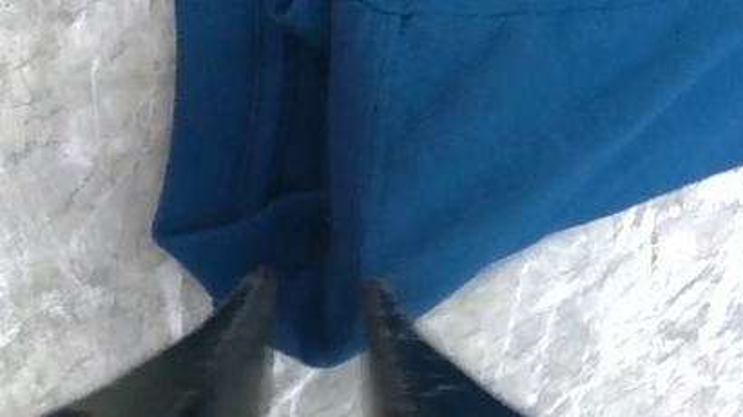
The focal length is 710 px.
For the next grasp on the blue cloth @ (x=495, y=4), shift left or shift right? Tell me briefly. It's right for the blue cloth.
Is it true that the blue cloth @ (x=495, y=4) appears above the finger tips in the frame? Yes.
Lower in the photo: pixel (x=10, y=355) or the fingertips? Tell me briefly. In the photo, pixel (x=10, y=355) appears lower than the fingertips.
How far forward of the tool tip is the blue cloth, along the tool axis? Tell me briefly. Around 6.1 cm forward.
